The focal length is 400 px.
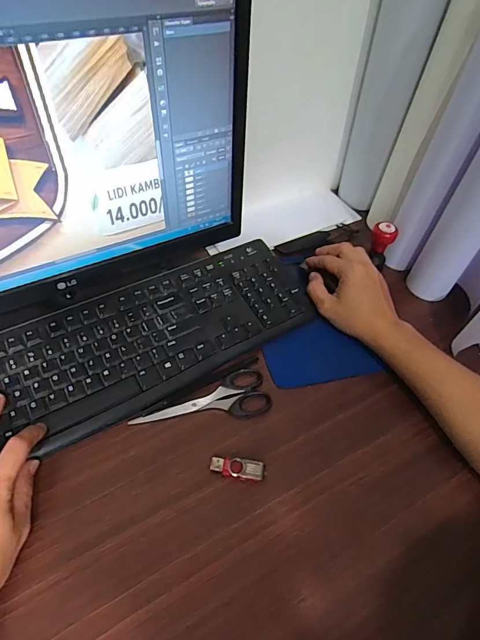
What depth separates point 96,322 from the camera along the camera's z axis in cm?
46.5

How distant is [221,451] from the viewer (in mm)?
405

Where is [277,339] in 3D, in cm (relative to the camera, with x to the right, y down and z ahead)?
(4.7, 2.4, 49.6)

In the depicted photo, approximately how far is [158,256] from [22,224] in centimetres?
19.7

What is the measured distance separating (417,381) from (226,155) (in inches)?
12.85

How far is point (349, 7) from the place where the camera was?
0.521m

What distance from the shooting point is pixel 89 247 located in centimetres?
41.4

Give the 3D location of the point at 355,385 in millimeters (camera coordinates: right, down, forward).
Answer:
(137, 77, 473)

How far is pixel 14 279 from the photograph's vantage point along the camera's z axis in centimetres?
39.8

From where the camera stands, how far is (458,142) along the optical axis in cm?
45.4

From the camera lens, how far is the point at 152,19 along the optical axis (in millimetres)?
311

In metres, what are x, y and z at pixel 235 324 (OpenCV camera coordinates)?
(-0.006, 0.006, 0.490)

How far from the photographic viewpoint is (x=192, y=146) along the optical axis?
40.0cm

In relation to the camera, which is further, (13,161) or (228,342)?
(228,342)

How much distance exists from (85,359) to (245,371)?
0.592 ft

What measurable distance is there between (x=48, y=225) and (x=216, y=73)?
21.1 cm

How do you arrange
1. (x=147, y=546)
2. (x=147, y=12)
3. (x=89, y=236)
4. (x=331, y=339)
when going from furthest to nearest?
1. (x=331, y=339)
2. (x=89, y=236)
3. (x=147, y=546)
4. (x=147, y=12)

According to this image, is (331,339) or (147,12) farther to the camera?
(331,339)

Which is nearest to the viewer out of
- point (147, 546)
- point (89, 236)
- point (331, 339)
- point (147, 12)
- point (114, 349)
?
point (147, 12)

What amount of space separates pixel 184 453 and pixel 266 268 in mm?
267

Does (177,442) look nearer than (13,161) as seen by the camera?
No

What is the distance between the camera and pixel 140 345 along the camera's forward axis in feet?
1.498

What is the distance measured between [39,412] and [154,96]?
32.1 cm
